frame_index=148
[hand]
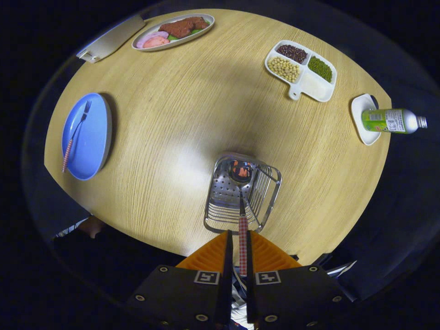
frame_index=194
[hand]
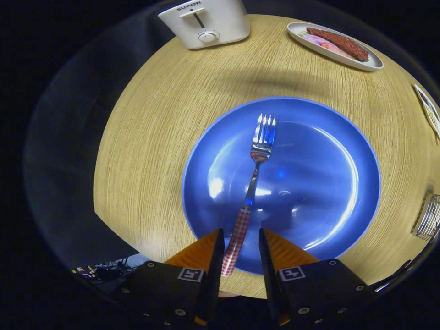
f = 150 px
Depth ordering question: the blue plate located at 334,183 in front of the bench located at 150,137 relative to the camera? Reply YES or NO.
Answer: YES
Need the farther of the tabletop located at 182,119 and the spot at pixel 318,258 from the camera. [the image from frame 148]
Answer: spot at pixel 318,258
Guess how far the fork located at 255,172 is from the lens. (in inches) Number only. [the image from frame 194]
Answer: 6.0
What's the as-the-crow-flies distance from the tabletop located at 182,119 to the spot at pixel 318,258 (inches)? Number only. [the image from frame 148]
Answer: 22.6
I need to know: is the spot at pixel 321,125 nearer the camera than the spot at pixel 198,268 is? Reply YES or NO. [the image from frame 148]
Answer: NO
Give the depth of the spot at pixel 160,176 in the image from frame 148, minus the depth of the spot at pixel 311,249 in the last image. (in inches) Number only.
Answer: 5.2
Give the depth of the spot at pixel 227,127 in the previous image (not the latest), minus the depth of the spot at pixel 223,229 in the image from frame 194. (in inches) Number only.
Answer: 3.1
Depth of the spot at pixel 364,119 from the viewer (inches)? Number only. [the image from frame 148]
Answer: 8.2
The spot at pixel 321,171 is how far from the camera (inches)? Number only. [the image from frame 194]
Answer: 5.3
